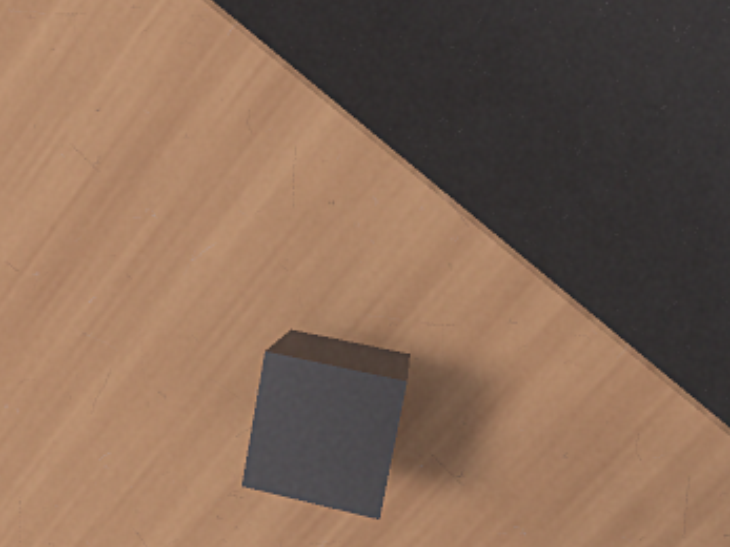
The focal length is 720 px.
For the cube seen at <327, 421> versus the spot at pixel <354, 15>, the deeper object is the spot at pixel <354, 15>.
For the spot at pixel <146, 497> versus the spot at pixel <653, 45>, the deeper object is the spot at pixel <653, 45>.
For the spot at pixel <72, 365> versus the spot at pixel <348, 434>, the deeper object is the spot at pixel <72, 365>.
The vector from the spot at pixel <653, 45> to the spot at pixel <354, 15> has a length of 33.8 centimeters.
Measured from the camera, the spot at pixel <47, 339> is 24.5 centimeters away.
